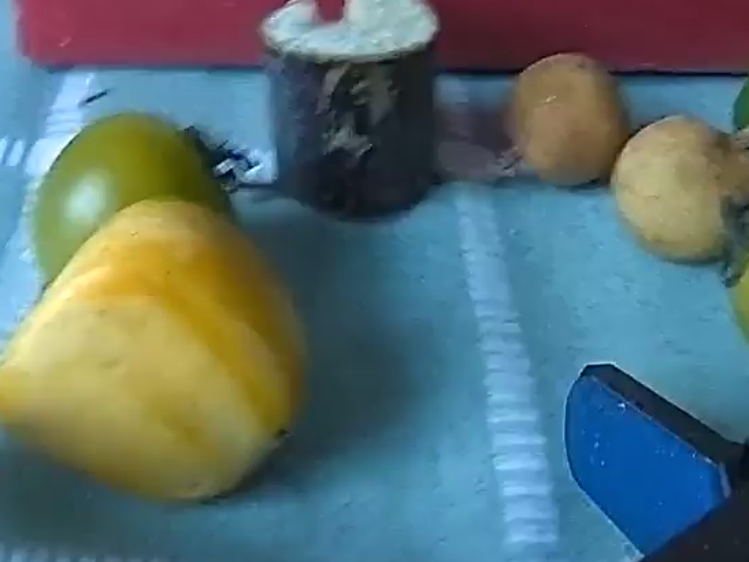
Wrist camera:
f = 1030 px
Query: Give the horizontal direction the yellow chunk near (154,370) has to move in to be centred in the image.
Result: Right
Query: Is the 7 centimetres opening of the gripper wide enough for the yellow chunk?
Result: Yes
